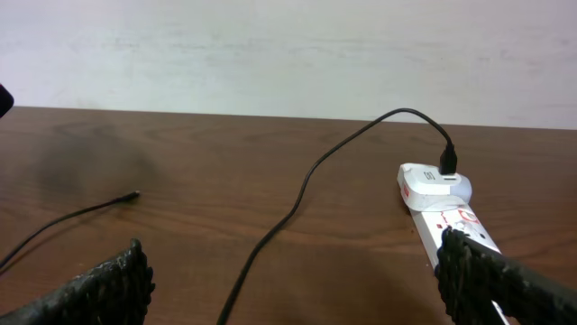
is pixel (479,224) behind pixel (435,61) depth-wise Nope
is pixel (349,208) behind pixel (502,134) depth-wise Nope
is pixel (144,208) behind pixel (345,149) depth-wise Nope
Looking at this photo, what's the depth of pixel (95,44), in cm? 58.8 centimetres
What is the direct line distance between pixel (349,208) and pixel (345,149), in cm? 15.8 centimetres
